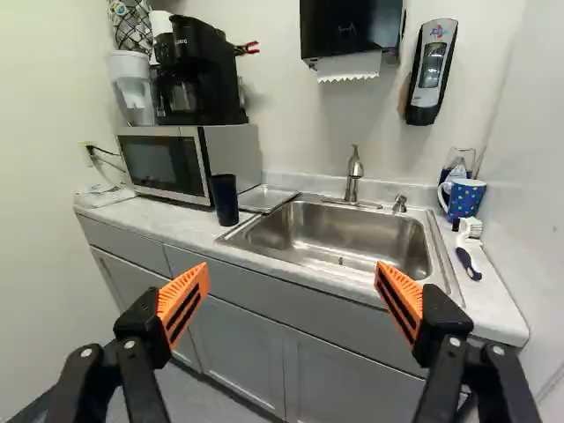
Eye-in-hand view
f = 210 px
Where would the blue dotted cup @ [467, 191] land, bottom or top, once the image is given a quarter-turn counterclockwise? top
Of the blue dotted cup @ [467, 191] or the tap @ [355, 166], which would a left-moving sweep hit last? the tap
